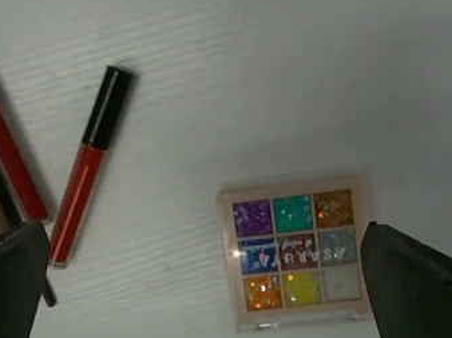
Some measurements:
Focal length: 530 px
Query: Seen from the camera, in which direction would pushing the long brown eyeshadow palette located at (293, 235) sideways first bring it nearer to the black cap located at (115, 88): left or right?
Result: left
Query: With y pointing up, when moving the mouse from the black cap located at (115, 88) to the long brown eyeshadow palette located at (293, 235), is the vertical offset negative or positive?
Result: negative
Query: Starting your eye at the long brown eyeshadow palette located at (293, 235) in the image and moving it to the black cap located at (115, 88), does your gaze move left or right?
Result: left
